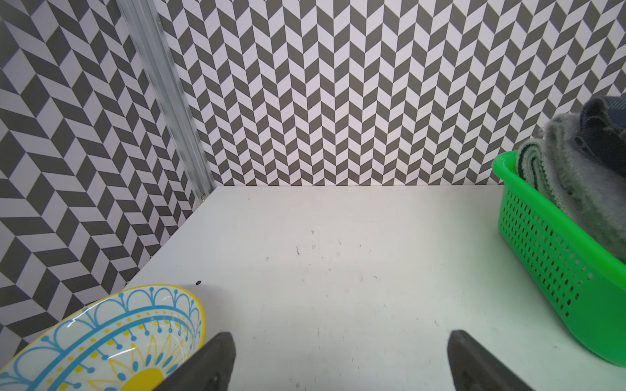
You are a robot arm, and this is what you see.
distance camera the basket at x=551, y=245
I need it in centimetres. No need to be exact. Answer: That's 22 centimetres.
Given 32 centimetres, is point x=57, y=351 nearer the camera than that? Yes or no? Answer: yes
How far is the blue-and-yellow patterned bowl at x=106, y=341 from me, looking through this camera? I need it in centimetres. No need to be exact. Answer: The depth is 20 centimetres.
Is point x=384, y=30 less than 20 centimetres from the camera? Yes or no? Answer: no
